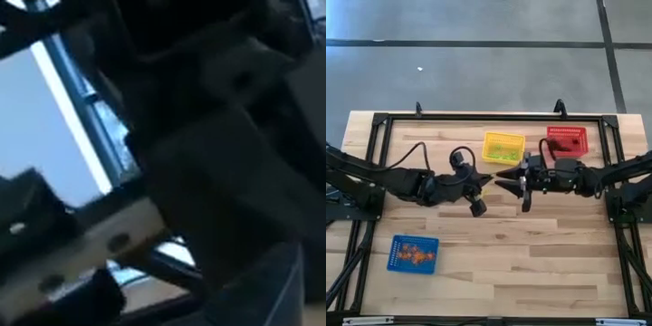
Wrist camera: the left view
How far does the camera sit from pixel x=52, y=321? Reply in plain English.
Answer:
Close to 17.5 cm.
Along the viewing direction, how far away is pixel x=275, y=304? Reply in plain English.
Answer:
Depth: 7.5 cm.
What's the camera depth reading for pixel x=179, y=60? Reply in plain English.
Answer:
17.0 cm.
